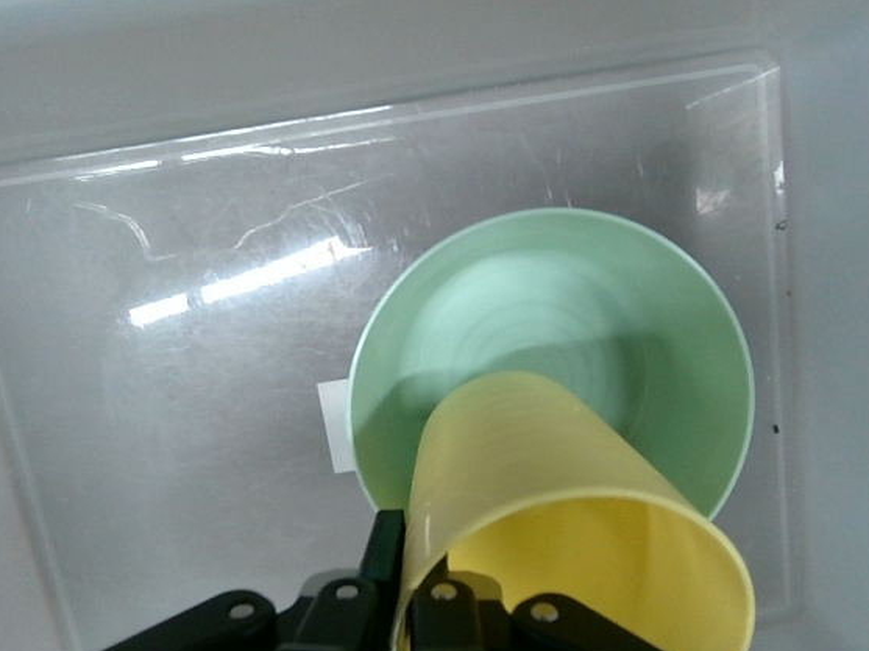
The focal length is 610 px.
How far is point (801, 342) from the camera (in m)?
0.216
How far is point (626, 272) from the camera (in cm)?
20.5
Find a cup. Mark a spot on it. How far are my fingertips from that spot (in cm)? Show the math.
Where the fingertips would meet: at (410, 571), depth ≈ 16.4 cm
Cup: at (534, 498), depth ≈ 12.0 cm
Forward = object depth − fingertip depth = 12.0 − 16.4 = -4.4 cm
Right of the fingertips ≈ 2.8 cm
Down from the fingertips ≈ -3.1 cm
Straight-line distance = √(forward² + right² + down²) = √((-4.4)² + 2.8² + (-3.1)²) = 6.1 cm
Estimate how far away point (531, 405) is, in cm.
17.8
